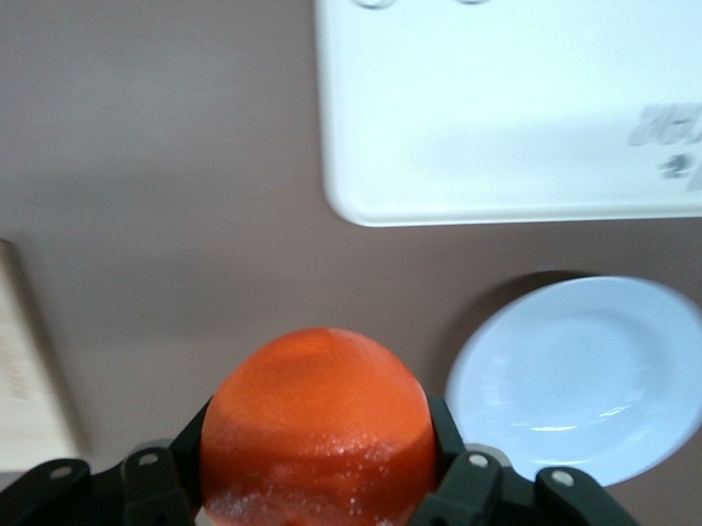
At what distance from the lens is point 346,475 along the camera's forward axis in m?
0.108

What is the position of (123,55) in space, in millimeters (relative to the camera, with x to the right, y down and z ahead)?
(-171, -157, 311)

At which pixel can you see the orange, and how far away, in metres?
[318, 423], 0.111 metres

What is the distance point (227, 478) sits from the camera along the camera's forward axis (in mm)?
110

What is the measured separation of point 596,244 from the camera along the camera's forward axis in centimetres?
35.3

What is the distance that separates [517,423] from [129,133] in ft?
1.388

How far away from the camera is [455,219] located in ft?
1.134

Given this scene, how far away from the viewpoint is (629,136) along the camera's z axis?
0.321 meters

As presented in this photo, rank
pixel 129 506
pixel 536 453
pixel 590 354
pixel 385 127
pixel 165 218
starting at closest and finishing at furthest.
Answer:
pixel 129 506, pixel 385 127, pixel 165 218, pixel 590 354, pixel 536 453

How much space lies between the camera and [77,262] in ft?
1.209

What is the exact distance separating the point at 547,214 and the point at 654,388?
198 millimetres

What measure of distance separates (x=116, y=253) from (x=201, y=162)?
0.113 metres

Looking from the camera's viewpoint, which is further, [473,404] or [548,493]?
[473,404]

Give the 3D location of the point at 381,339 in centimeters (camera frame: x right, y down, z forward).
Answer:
(2.4, 6.5, 38.8)

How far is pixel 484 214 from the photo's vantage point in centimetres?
34.3

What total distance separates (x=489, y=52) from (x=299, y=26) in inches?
5.41

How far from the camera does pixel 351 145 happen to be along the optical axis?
0.328m
